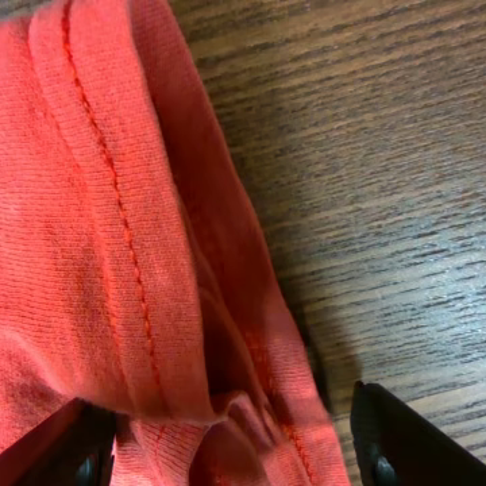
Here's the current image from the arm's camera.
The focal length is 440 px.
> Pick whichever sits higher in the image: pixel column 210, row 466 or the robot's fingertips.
The robot's fingertips are higher in the image.
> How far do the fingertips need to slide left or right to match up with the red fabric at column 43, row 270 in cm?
Should be 3.5cm to the left.
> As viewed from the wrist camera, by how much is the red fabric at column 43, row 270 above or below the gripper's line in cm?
3.4cm up.
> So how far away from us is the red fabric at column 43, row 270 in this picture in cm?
It's roughly 7.9cm from the lens.
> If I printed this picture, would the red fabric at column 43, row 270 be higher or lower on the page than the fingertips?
The red fabric at column 43, row 270 is higher in the picture.
